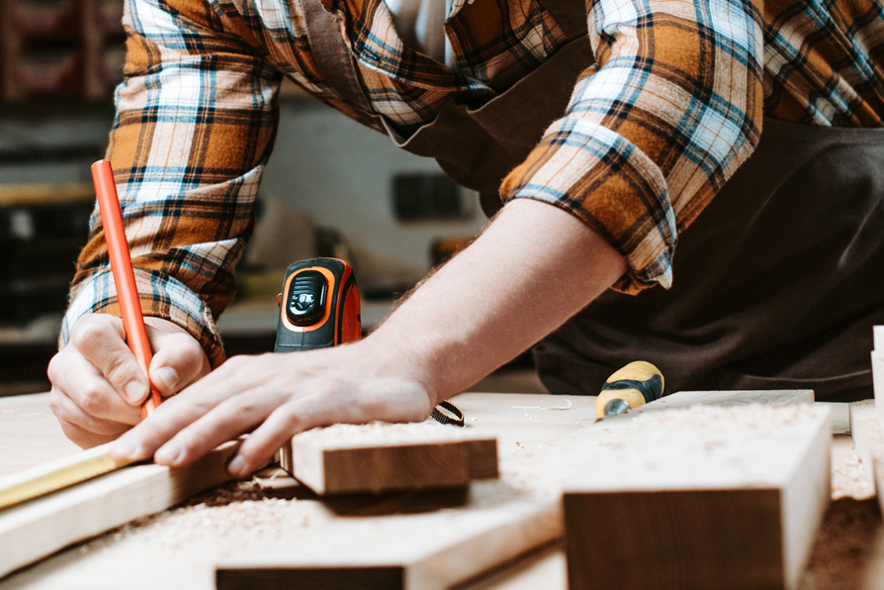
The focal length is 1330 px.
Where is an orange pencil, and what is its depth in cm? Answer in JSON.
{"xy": [125, 274], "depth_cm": 73.0}
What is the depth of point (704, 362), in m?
0.99
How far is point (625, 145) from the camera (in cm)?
63.4
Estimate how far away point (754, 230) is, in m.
0.94
